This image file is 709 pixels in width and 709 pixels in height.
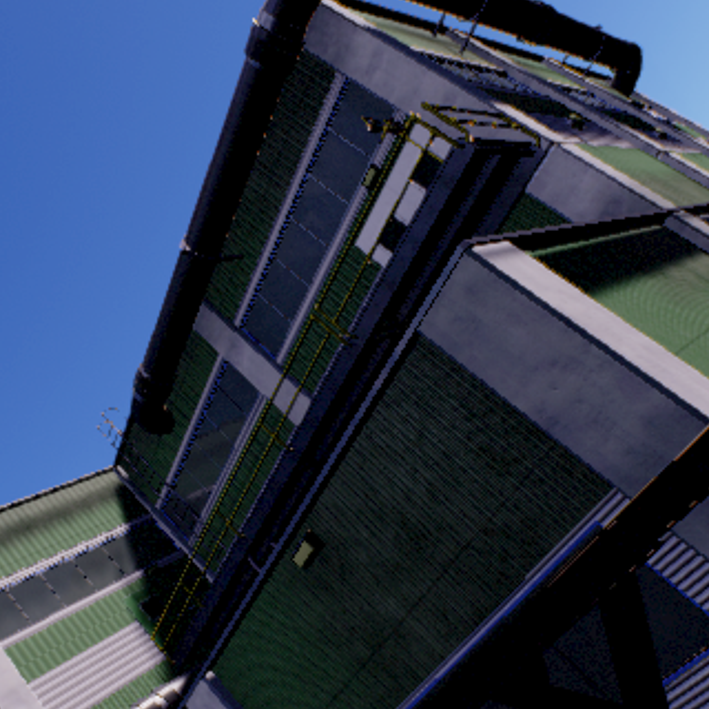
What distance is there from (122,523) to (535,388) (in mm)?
19243

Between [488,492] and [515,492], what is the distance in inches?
11.4

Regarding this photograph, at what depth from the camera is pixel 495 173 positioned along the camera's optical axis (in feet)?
47.2

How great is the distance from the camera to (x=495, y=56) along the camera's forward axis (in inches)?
912

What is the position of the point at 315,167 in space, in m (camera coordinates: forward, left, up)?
(17.99, 1.07, 4.45)

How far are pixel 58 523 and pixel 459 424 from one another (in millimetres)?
18136

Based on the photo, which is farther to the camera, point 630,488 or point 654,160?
point 654,160

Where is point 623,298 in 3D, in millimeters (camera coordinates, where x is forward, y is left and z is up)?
(8995, -3066, 595)

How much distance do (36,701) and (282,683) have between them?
10465mm

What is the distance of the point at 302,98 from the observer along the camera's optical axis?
17709 mm

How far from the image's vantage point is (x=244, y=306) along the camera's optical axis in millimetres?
19869

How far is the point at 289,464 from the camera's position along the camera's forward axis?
51.0 ft

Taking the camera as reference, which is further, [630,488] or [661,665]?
[661,665]

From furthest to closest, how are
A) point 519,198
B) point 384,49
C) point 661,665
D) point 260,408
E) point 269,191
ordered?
point 260,408 > point 269,191 > point 384,49 > point 519,198 > point 661,665

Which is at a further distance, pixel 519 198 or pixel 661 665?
pixel 519 198

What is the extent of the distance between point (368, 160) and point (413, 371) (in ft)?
33.7

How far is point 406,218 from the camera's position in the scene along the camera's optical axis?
54.7ft

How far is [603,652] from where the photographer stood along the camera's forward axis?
24.4 feet

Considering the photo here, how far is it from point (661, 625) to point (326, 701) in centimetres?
475

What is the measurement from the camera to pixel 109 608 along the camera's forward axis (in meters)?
20.0

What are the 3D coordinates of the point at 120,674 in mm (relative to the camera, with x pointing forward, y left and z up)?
(18420, 6608, -9056)

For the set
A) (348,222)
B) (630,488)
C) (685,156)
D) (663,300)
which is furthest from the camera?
(685,156)

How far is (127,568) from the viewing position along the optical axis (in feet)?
70.8
